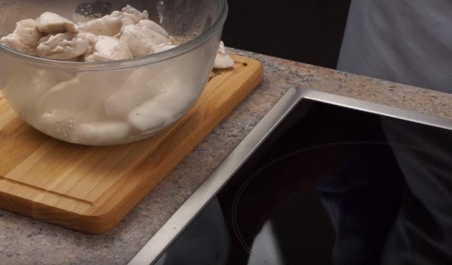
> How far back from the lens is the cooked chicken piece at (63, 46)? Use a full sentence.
The camera sees the cooked chicken piece at (63, 46) at a depth of 45.4 inches.
